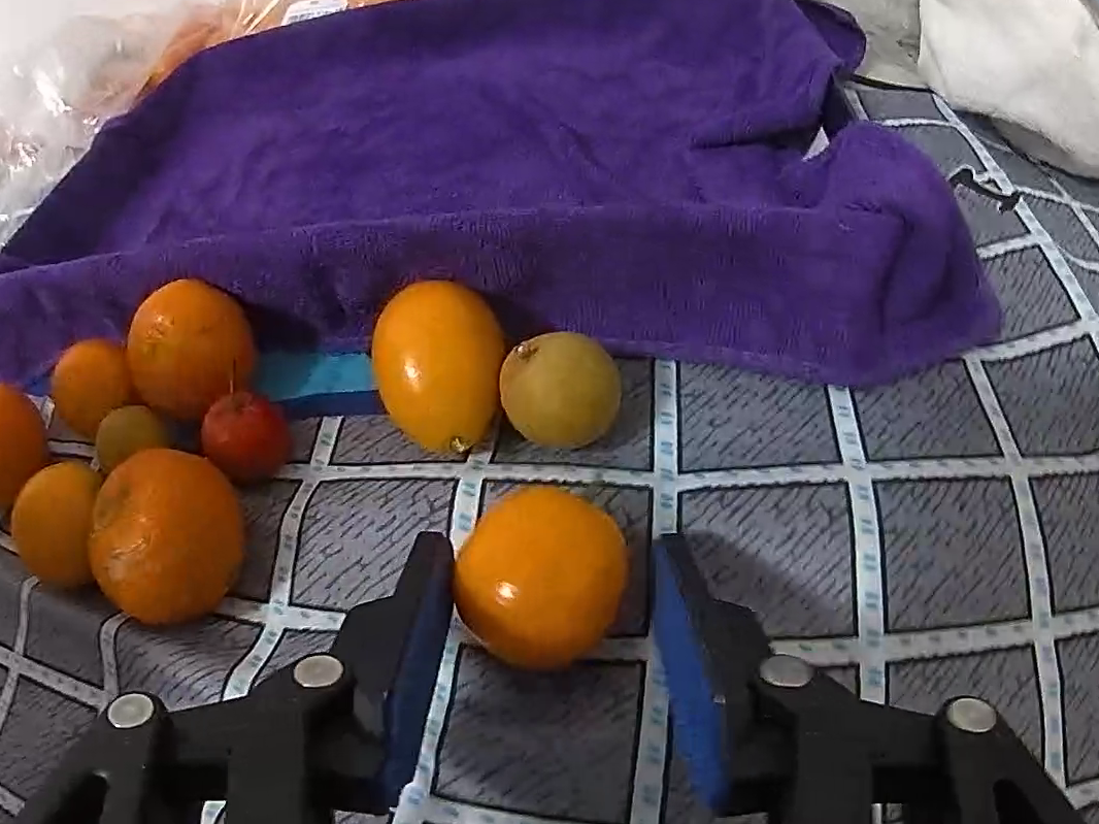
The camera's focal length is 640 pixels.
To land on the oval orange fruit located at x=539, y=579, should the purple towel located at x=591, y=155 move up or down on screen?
down
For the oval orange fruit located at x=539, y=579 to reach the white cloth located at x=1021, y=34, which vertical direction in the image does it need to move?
up
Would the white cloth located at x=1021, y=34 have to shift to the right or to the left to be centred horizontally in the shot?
left
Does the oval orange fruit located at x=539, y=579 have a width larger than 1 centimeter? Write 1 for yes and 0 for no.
1
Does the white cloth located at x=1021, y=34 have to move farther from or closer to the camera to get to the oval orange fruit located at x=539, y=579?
closer
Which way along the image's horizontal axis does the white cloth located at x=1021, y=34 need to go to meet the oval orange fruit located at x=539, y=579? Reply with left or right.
left
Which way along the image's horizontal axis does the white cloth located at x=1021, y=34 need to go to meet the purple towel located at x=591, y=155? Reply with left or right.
left
